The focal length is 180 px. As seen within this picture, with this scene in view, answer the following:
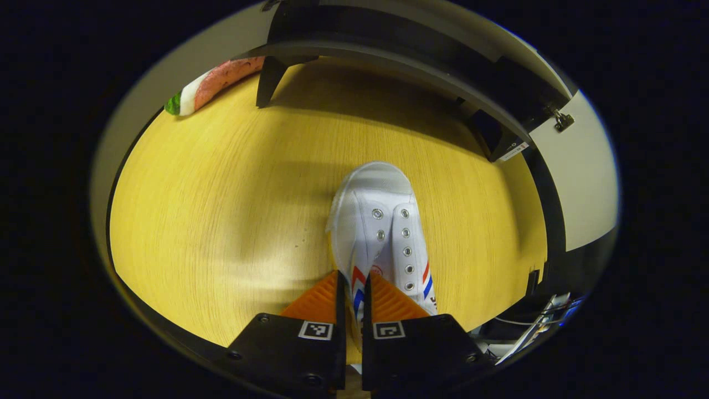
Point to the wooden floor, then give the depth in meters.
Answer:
[222,210], 0.152 meters

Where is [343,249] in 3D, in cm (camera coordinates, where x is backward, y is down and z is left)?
(-13.6, 4.1, 0.8)

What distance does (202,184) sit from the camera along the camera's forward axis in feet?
0.50

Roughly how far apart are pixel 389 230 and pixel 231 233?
0.512 feet

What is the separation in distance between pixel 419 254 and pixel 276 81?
0.30 m

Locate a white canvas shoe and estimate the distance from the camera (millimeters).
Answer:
[382,221], 148 millimeters

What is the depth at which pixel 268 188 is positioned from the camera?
0.571 ft

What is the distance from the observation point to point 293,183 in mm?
183

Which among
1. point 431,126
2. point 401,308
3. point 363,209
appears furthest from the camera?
point 431,126

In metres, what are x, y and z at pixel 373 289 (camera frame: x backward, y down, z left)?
(-0.112, 0.069, -0.014)

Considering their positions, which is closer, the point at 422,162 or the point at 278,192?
the point at 278,192

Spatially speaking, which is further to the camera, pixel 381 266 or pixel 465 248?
pixel 465 248

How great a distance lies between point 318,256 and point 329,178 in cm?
9.7

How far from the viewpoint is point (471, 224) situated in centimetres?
22.2

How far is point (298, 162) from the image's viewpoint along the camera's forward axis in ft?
0.63

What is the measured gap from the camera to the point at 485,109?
0.17 m

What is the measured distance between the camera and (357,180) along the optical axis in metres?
0.16

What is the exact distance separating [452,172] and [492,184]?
0.402 feet

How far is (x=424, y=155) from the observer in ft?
0.81

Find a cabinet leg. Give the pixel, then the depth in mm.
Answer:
[270, 81], 170 mm
